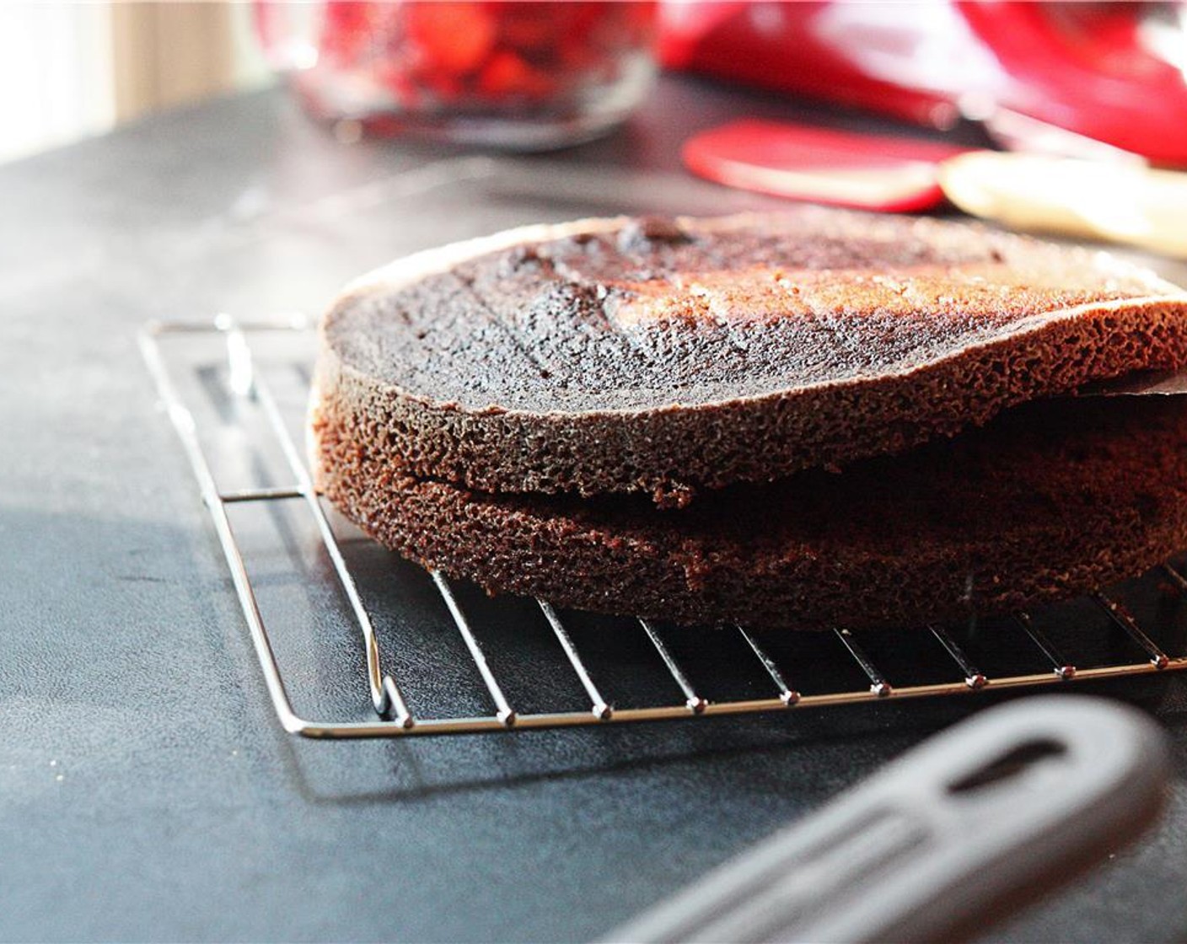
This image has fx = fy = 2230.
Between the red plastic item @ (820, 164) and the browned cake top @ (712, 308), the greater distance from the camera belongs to the red plastic item.
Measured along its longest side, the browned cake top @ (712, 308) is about 199 millimeters.
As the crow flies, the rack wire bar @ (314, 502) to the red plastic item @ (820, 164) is 344 millimeters.
